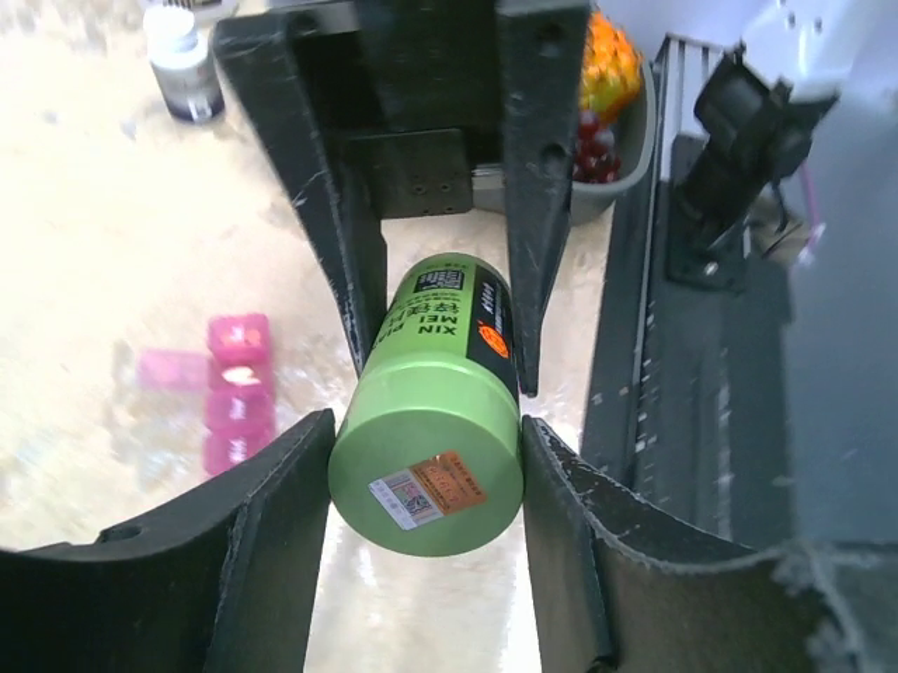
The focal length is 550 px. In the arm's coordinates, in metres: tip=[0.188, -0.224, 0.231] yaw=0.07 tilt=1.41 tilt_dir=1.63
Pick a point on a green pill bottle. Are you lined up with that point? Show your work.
Green pill bottle: at (425, 477)
Where the gripper would land if lowered vertically: (427, 431)
Error right in the picture ~ 0.000 m
Error up in the picture ~ -0.016 m
Picture right, in the arm's axes = (cos(yaw), sin(yaw)) = (cos(0.07), sin(0.07)) = (0.998, 0.070)
Picture up, in the arm's axes = (-sin(yaw), cos(yaw)) = (-0.070, 0.998)
Move = error right * picture right + error up * picture up = 0.000 * (0.998, 0.070) + (-0.016) * (-0.070, 0.998) = (0.001, -0.016) m
Target = tip + move = (0.188, -0.224) + (0.001, -0.016) = (0.189, -0.240) m
Length of the move = sqrt(0.001**2 + (-0.016)**2) = 0.016 m
Lined up (within 0.02 m)? 0.016 < 0.02, so yes
